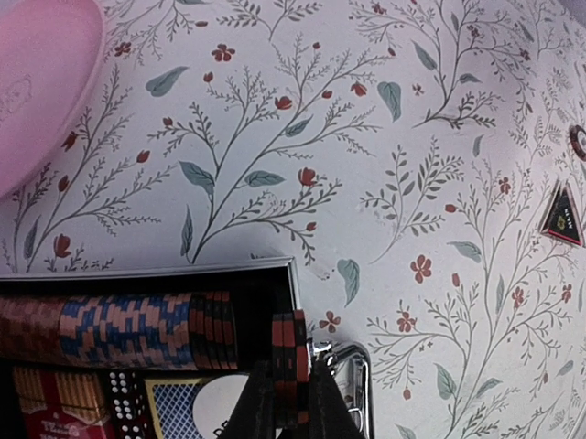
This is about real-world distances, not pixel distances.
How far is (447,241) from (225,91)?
0.179 metres

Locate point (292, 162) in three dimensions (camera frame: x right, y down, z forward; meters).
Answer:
(0.002, -0.032, 0.190)

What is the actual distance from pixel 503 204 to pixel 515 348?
11.5cm

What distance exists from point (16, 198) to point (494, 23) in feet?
1.541

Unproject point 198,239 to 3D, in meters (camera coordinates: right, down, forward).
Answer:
(-0.053, 0.014, 0.175)

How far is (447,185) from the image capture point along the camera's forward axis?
19.9cm

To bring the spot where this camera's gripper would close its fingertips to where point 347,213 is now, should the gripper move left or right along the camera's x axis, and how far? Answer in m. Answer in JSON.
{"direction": "right", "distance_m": 0.035}

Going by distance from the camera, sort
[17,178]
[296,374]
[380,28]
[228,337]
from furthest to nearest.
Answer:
[380,28], [17,178], [228,337], [296,374]

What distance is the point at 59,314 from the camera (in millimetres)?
121

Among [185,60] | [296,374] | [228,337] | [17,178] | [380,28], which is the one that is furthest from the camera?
[380,28]

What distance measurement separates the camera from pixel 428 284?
0.185 meters

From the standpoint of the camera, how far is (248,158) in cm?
18.7

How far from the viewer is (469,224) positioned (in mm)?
196

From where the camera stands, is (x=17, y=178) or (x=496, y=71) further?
(x=496, y=71)

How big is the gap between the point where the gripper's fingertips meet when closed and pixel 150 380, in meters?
0.089

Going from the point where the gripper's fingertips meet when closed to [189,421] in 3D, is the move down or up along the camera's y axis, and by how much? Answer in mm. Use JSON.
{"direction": "down", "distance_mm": 55}

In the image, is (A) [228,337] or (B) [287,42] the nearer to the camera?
(A) [228,337]

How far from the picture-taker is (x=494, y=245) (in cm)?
19.6

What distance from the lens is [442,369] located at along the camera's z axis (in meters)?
0.176

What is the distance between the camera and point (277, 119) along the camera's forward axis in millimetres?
194

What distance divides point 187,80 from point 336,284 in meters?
0.166

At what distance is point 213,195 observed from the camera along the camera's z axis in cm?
18.1

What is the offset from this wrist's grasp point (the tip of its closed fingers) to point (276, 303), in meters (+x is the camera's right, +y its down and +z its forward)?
(-0.007, -0.011, 0.049)

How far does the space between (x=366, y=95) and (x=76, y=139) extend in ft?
0.674

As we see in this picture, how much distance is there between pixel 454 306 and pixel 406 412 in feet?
0.256

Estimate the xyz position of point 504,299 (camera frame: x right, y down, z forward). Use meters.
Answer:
(0.159, 0.063, 0.189)

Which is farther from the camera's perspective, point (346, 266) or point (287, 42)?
point (287, 42)
